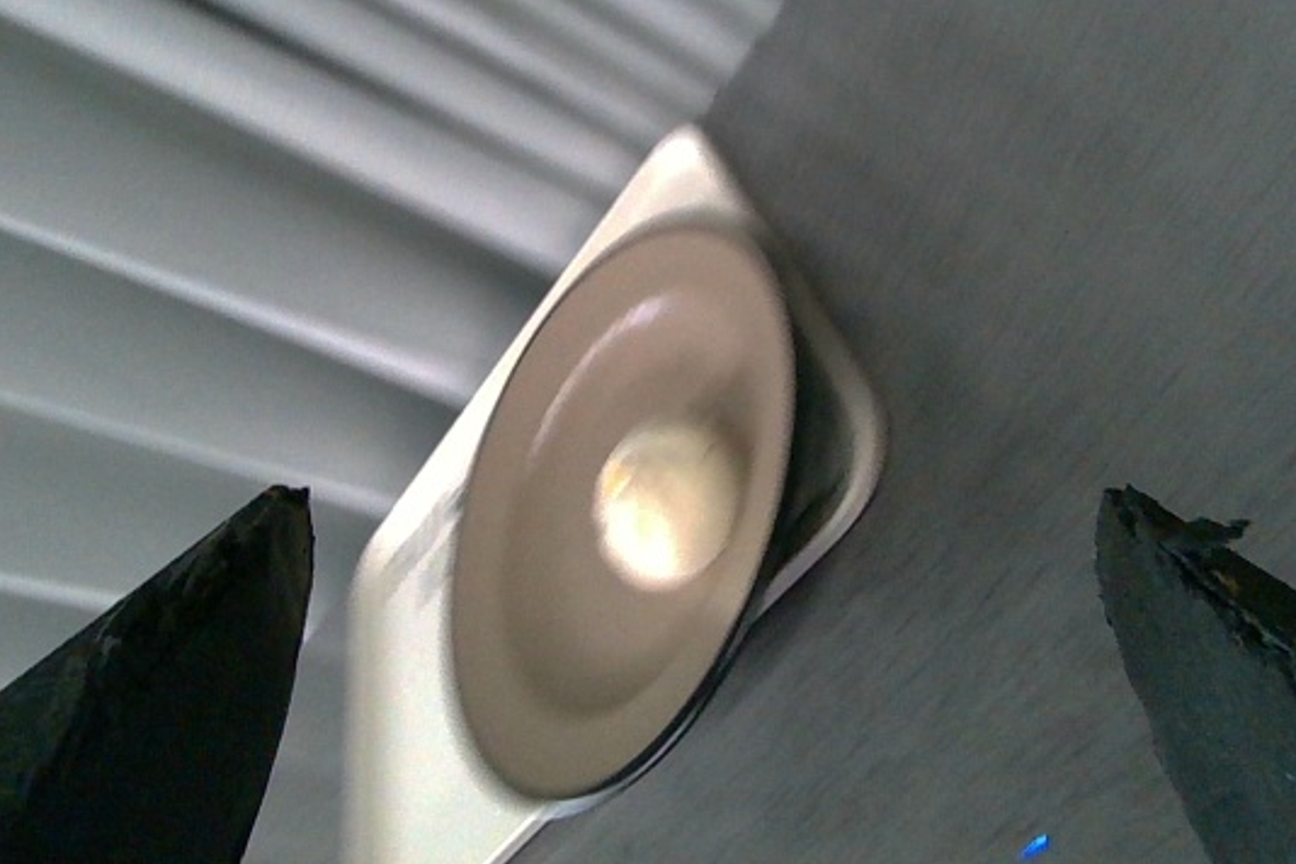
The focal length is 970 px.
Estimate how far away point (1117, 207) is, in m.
0.291
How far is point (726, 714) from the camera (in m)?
0.340
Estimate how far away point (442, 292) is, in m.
0.588
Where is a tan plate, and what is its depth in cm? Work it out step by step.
Position in the image: (624, 493)
Endpoints: (561, 799), (679, 223)
Span in pixels = sqrt((679 - 561)**2 + (799 - 223)**2) = 588 px
Real span ~ 21.7 cm
Depth = focal length * real span / span in pixels = 970 * 21.7 / 588 = 35.8 cm
